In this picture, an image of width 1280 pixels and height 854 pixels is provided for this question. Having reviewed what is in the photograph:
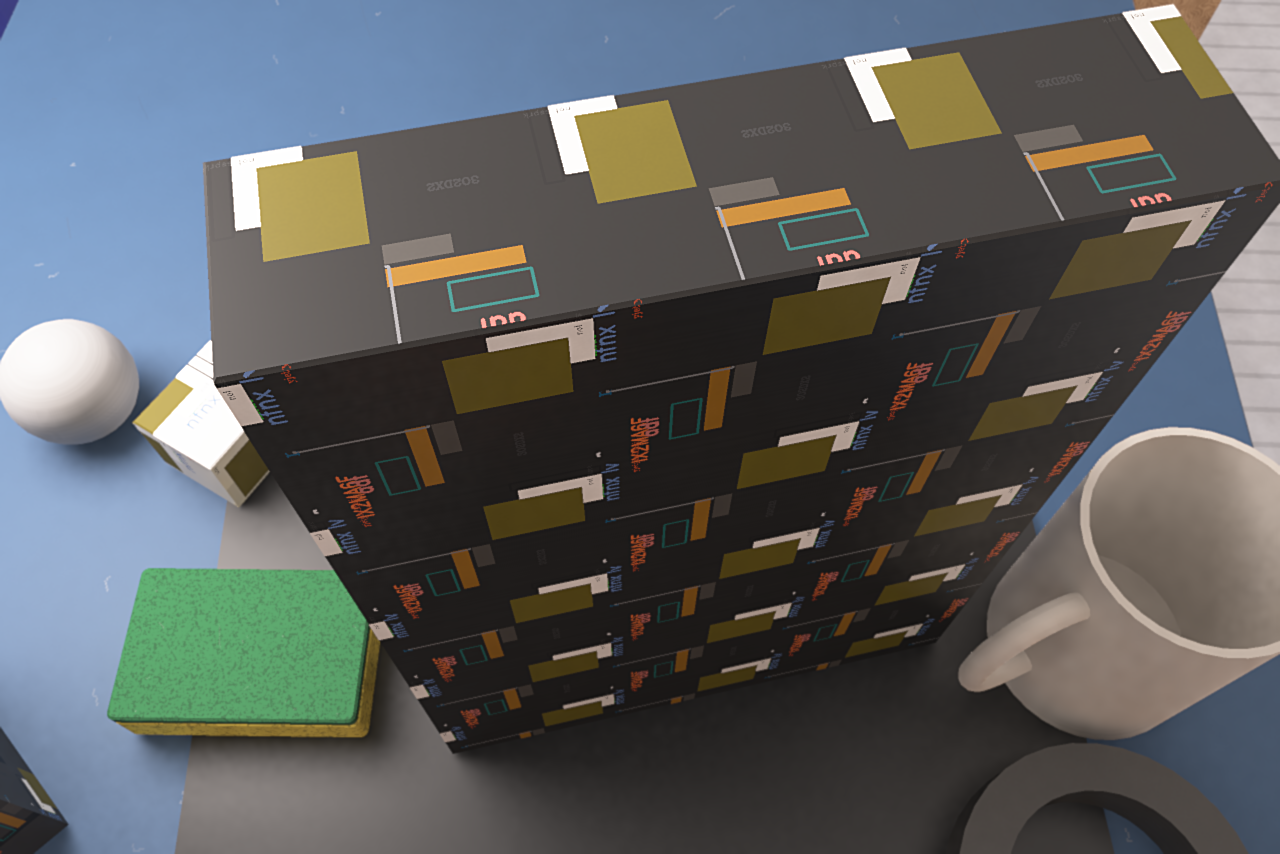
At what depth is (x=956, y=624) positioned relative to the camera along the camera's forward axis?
1.535ft

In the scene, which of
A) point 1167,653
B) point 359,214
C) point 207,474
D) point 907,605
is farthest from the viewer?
point 207,474

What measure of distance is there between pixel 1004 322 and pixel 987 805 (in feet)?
0.81

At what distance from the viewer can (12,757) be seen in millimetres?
429

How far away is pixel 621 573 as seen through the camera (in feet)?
1.01

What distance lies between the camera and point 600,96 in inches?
24.51

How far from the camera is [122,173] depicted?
592 millimetres

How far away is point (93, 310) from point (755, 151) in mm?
448

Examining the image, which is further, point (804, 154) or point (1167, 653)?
point (1167, 653)

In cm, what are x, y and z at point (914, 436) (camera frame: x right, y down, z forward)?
(6.9, 0.2, 27.4)

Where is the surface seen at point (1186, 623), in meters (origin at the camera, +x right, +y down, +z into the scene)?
(0.230, 0.083, 0.457)

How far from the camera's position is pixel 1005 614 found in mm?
443

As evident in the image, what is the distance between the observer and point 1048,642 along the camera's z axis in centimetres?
40.8

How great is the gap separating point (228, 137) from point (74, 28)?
0.14 meters

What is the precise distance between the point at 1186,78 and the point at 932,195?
2.56 inches

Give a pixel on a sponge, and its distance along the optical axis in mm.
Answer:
(245, 655), 432 mm

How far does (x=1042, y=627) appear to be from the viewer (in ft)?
1.21

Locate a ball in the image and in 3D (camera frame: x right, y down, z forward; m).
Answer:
(68,382), at (-0.247, -0.019, 0.469)

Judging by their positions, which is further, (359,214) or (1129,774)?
(1129,774)
